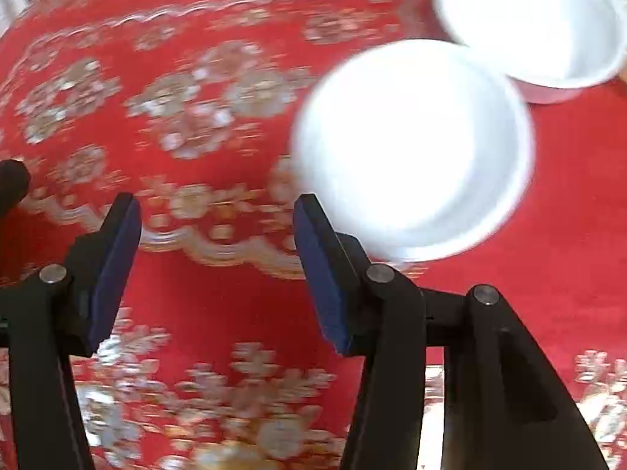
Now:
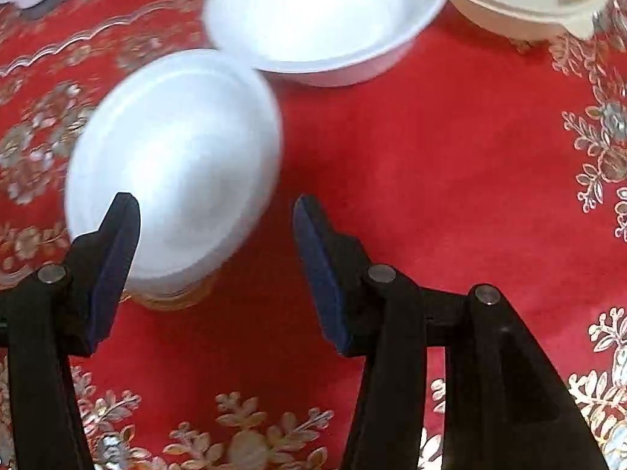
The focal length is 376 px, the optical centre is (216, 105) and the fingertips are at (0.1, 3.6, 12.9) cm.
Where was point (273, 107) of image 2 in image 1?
[526, 110]
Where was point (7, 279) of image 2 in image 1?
[156, 238]
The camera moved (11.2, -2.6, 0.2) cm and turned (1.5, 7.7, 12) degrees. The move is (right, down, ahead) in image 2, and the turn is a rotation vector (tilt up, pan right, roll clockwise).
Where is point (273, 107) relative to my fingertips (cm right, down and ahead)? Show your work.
In image 1: (526, 110)
Lens distortion: too large to triangulate
Estimated depth ≈ 16.8 cm
Right of the camera = (x − centre x) × depth / focal length = (273 − 216) × 16.8 / 376 = 2.5 cm
Down from the camera = (y − centre y) × depth / focal length = (107 − 105) × 16.8 / 376 = 0.1 cm
Offset = (right, down, depth) − fingertips = (2.5, 0.1, 16.8) − (0.1, 3.6, 12.9) = (2.4, -3.5, 3.9) cm
Between the fingers? no
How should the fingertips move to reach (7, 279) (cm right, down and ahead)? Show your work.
In image 1: (156, 238)
Lens distortion: too large to triangulate
Estimated depth ≈ 24.3 cm
Right of the camera ≈ -16.7 cm
Down from the camera ≈ 13.8 cm
Offset = (right, down, depth) − fingertips = (-16.7, 13.8, 24.3) − (0.1, 3.6, 12.9) = (-16.8, 10.2, 11.4) cm
Between the fingers? no
